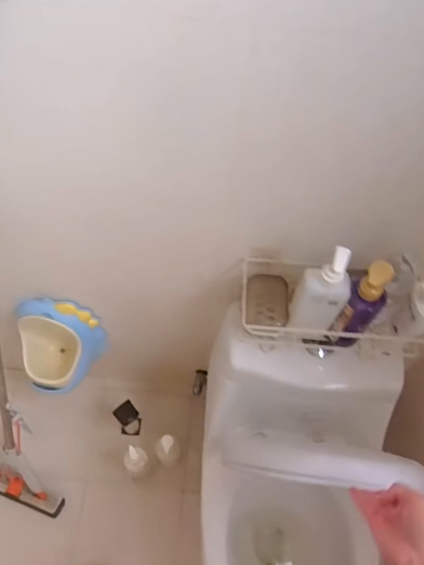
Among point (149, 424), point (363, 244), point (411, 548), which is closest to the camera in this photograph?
point (411, 548)

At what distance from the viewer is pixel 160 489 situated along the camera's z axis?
49.46 inches

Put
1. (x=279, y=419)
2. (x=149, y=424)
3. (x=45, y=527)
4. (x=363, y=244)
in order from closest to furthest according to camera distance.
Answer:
(x=363, y=244), (x=279, y=419), (x=45, y=527), (x=149, y=424)

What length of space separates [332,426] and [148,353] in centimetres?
59.4

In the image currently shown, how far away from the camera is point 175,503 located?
1.24 metres

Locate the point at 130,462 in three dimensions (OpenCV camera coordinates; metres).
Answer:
(-0.213, 0.470, 1.102)

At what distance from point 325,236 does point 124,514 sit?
960 millimetres

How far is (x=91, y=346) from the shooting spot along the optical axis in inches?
43.25

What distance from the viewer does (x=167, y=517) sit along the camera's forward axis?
122.8 centimetres

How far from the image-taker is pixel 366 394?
90.5 cm

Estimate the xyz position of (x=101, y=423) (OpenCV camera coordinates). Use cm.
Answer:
(-33.8, 42.9, 129.2)

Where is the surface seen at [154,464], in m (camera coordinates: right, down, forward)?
(-0.173, 0.548, 1.278)

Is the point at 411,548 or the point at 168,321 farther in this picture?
the point at 168,321

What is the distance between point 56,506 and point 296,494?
2.159ft

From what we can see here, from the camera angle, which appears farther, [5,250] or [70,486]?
[70,486]

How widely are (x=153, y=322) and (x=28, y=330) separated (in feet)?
1.20

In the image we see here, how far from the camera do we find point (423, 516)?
0.45 m

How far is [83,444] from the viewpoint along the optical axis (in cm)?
125.9

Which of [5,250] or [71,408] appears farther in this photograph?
[71,408]

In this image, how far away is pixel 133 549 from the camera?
1.18 meters

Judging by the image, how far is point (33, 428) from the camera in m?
1.21

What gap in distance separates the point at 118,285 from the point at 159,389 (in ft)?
1.14

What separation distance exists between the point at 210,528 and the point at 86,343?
518 mm
